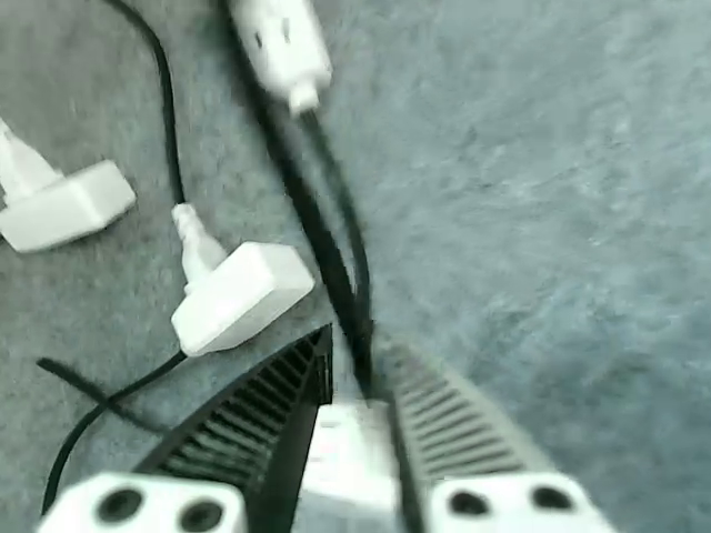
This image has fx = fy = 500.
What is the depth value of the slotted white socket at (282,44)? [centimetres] I'd say 16.4 centimetres.
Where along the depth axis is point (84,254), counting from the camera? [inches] About 7.9 inches from the camera.
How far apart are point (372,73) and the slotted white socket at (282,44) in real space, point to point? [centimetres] Around 3.1 centimetres.
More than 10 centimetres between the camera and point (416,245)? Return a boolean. True
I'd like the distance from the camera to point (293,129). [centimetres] It's roughly 17.9 centimetres from the lens.
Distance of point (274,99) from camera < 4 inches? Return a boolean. False
